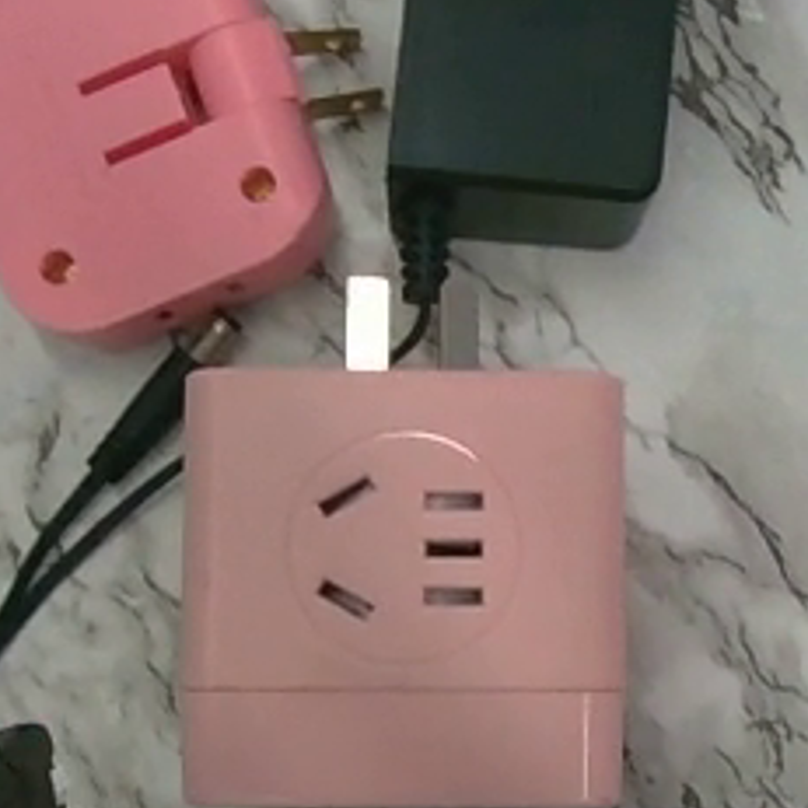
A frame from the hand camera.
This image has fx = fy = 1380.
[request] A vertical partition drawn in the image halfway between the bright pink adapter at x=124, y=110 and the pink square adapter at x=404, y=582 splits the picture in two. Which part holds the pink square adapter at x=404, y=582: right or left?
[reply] Right
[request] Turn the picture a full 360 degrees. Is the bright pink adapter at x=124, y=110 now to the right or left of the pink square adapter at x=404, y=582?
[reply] Left
